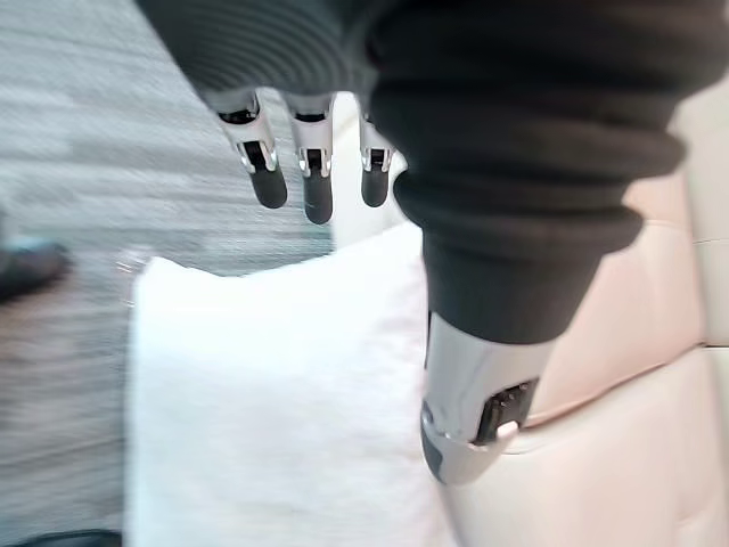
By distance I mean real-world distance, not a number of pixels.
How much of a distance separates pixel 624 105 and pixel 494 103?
18 mm

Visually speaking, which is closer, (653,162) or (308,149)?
(653,162)

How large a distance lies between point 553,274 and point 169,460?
0.42 meters

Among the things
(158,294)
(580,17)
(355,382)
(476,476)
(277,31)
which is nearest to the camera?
(580,17)

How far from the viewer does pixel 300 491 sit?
0.31 metres

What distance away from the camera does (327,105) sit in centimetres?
13.2

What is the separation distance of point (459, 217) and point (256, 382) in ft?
1.06

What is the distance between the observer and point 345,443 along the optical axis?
0.30 m

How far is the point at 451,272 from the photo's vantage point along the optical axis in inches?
2.61

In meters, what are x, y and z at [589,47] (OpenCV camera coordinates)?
(0.028, -0.030, 0.045)

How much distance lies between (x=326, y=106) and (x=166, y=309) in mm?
385

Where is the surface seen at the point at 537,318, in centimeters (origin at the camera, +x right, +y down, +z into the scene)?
(3.1, 0.7, 6.6)

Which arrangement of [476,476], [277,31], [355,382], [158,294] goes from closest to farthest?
[277,31], [476,476], [355,382], [158,294]

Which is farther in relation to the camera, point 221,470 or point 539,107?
point 221,470

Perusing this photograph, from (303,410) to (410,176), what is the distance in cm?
29.5

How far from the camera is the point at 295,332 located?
0.34 metres

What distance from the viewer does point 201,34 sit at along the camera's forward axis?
7.1 cm

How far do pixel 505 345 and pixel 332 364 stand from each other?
0.27m

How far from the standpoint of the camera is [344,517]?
29.4 cm

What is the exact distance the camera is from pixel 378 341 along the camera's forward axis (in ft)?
1.04

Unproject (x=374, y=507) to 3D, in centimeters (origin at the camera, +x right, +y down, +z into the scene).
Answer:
(0.0, 19.0, 29.2)

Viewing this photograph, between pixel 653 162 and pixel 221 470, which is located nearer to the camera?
pixel 653 162

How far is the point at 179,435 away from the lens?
353mm
